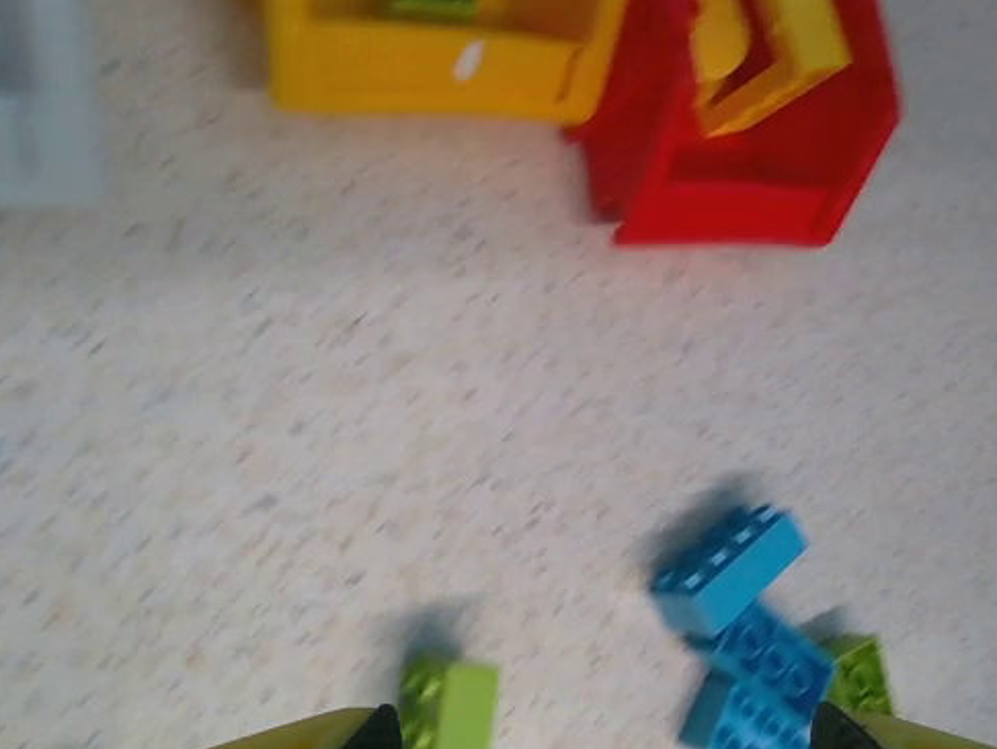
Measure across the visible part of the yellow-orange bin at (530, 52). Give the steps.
Real span ~ 11.7 cm
Opposite edges: (267, 45), (614, 45)
Span in pixels = 614 - 267 = 347 px
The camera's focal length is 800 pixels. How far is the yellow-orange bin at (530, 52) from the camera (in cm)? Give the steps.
Depth = focal length * real span / span in pixels = 800 * 11.7 / 347 = 27.0 cm
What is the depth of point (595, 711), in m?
0.314
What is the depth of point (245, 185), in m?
0.264
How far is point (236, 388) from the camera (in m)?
0.256
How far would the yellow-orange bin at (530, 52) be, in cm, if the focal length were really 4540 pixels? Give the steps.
Depth = focal length * real span / span in pixels = 4540 * 11.7 / 347 = 153.1 cm
